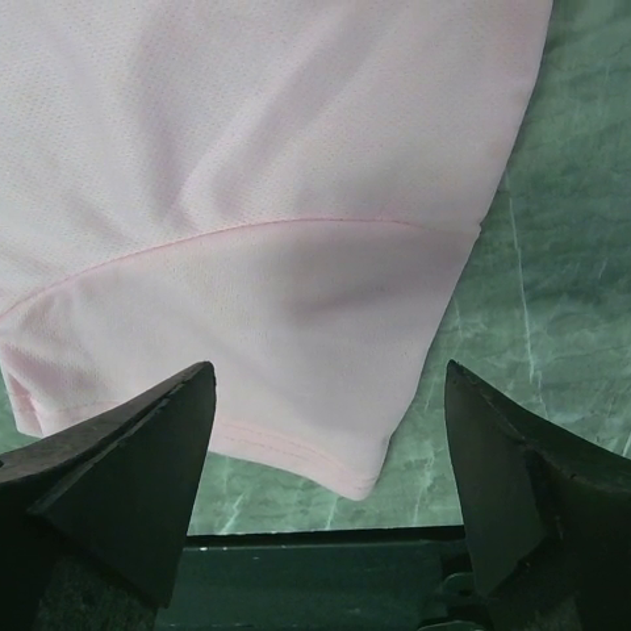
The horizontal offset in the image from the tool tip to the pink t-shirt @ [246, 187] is 1.1 inches to the left.
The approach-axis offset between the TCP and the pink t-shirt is 2.2 inches.
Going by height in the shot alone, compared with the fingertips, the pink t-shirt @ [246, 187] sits higher.
